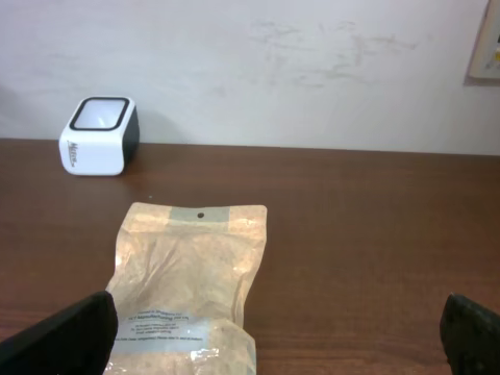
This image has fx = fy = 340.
> need width of the white barcode scanner
In millimetres, please. No need to be exact. Answer in JSON.
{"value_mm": 118}
> Of the two, the white barcode scanner and the beige pouch, which one is farther back? Answer in JSON.
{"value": "white barcode scanner"}
